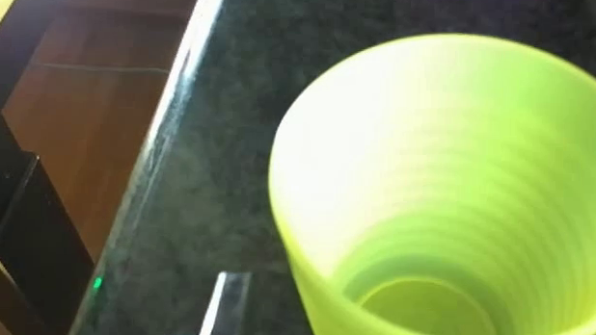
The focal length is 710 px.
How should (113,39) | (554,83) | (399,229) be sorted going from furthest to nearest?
(113,39) → (399,229) → (554,83)

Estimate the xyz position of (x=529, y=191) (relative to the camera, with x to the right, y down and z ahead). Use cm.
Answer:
(5.8, 0.6, 17.6)

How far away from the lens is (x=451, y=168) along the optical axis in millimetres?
186

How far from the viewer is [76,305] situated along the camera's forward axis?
0.739 m

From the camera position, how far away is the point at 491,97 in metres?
0.169

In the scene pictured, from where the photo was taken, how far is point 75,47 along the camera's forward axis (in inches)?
54.49

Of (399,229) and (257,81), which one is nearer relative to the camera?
(399,229)

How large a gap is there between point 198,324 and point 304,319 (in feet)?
0.106

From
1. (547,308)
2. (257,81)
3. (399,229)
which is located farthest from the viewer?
(257,81)

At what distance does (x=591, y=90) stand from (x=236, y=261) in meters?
0.120

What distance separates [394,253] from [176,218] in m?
0.075

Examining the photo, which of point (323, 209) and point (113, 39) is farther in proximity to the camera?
point (113, 39)

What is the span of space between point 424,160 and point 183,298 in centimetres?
8.8

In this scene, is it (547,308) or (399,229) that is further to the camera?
(399,229)

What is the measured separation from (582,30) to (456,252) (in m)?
0.132

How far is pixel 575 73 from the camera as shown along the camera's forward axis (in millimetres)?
154

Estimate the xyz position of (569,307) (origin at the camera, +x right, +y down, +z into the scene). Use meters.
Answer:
(0.065, 0.034, 0.167)

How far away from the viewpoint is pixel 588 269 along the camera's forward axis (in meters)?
0.160

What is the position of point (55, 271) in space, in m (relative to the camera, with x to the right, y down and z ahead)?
(-0.234, 0.102, 0.682)

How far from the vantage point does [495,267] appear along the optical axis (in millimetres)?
202

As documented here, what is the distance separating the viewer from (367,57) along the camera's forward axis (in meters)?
0.160

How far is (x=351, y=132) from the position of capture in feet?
0.557

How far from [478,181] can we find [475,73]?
3.3 centimetres
